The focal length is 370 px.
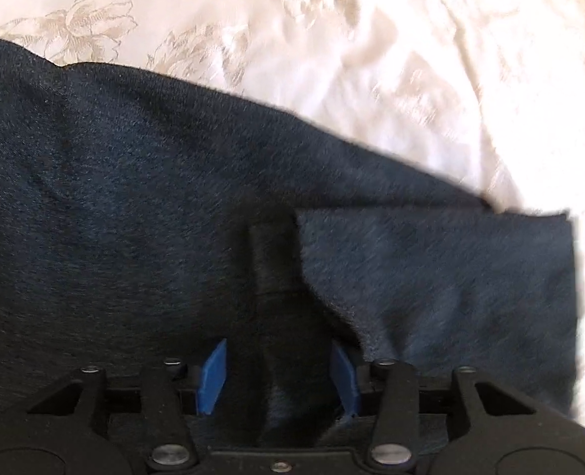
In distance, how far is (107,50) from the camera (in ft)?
0.569

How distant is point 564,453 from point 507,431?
0.046 feet

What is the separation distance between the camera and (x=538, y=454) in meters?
0.049

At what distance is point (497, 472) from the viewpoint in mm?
47

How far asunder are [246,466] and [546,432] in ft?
0.196

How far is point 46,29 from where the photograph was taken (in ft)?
0.543

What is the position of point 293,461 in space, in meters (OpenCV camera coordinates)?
(0.000, 0.039, 0.056)

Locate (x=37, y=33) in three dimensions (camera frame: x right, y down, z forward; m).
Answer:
(-0.155, -0.130, 0.163)

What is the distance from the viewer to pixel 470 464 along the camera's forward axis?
0.164 ft

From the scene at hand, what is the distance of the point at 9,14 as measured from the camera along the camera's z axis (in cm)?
15.8

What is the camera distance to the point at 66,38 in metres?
0.168

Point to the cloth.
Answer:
(278, 281)

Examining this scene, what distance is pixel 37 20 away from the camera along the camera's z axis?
0.164 meters
